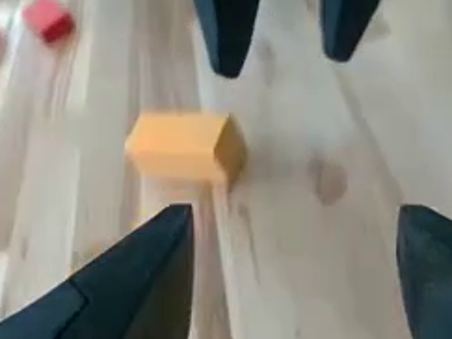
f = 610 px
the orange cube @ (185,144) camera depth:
33.1 centimetres
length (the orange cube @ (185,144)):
6.6 centimetres
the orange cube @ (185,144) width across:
3.6 centimetres
